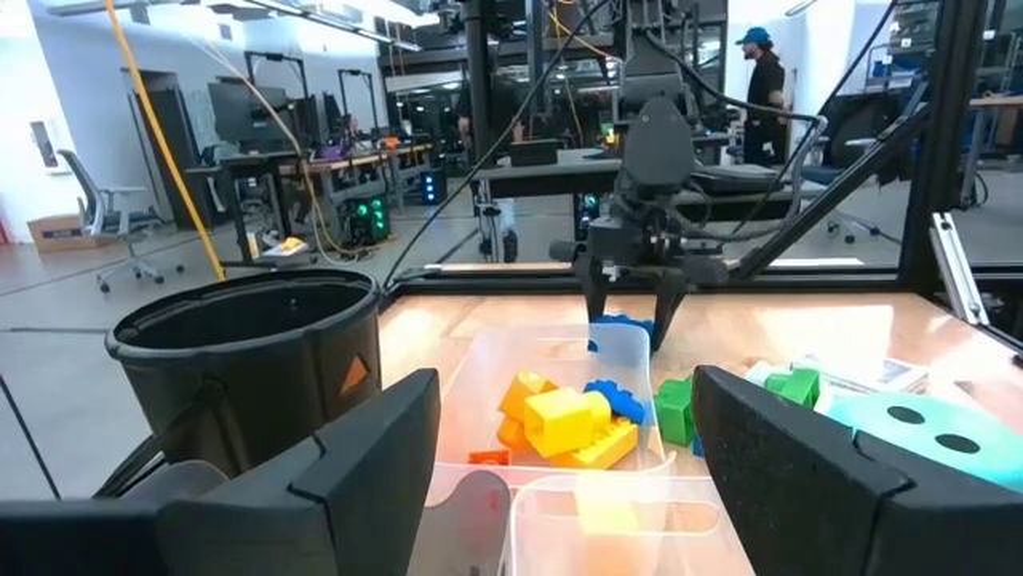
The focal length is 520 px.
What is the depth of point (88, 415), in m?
2.214
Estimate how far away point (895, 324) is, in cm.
59.5
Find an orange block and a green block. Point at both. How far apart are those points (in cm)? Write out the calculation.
Orange block: pixel (531, 383), depth ≈ 41.0 cm
Green block: pixel (673, 400), depth ≈ 42.7 cm
Offset across the image ≈ 11.9 cm
Depth offset = 42.7 − 41.0 = 1.7 cm
Straight-line distance = √(offset across the image² + depth offset²) = √(11.9² + 1.7²) = 12.0 cm
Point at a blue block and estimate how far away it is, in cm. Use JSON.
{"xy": [624, 402], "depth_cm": 39.4}
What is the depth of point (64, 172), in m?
4.420
